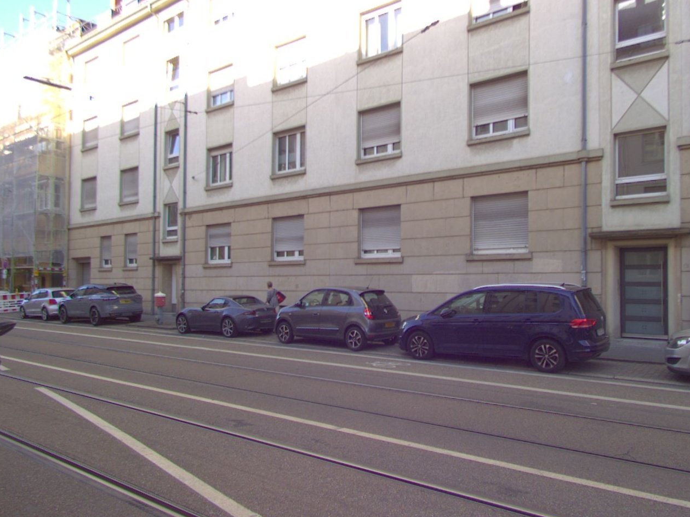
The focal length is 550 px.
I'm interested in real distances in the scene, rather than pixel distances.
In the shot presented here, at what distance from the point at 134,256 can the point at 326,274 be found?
12.9 m

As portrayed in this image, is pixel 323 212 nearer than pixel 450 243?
No

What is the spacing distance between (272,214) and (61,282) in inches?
646

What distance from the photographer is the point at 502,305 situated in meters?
11.0

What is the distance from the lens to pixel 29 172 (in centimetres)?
3081

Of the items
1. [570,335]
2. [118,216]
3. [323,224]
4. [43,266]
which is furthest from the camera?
[43,266]

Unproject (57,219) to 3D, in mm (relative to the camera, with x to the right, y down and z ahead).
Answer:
(-16468, -2171, 31701)

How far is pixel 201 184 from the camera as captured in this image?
938 inches

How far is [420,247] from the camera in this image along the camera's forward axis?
16624mm

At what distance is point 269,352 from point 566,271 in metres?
7.73

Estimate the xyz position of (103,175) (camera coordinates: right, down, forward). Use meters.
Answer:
(-12.78, -4.27, 29.32)

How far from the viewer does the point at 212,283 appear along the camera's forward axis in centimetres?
2305

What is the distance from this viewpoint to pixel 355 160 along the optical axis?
18.4 m

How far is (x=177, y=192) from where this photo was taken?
82.0ft

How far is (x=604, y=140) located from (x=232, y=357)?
33.5 ft

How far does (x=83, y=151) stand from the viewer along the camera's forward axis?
30696mm

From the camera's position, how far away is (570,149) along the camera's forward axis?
13.9m

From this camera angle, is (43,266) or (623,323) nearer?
(623,323)

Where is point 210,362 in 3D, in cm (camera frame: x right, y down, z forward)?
(-269, 202, 1098)

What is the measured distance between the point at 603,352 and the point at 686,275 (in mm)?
4019

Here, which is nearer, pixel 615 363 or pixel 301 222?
pixel 615 363

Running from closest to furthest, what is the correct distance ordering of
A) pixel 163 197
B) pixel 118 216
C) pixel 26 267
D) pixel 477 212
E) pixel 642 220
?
pixel 642 220
pixel 477 212
pixel 163 197
pixel 118 216
pixel 26 267

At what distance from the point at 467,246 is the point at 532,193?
2329 mm
